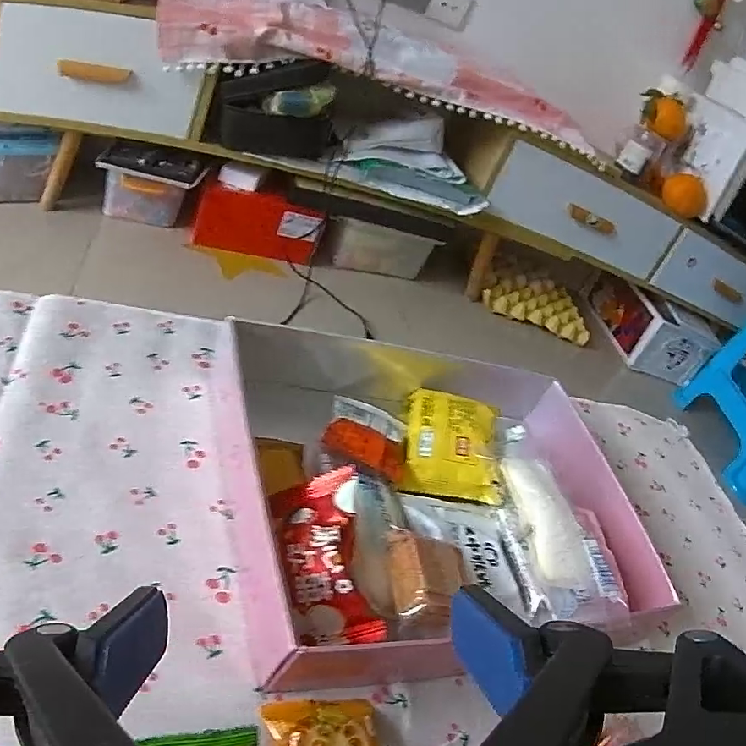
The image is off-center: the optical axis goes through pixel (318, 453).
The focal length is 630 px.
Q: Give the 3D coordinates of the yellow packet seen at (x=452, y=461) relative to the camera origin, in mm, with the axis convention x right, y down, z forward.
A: 82, 6, 353
